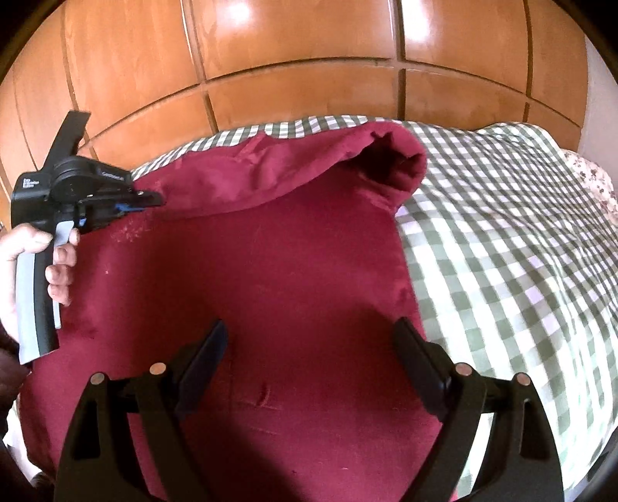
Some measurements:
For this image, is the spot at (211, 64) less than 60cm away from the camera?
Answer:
yep
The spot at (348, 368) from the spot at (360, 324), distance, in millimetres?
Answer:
27mm
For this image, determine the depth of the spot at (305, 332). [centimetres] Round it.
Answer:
13cm
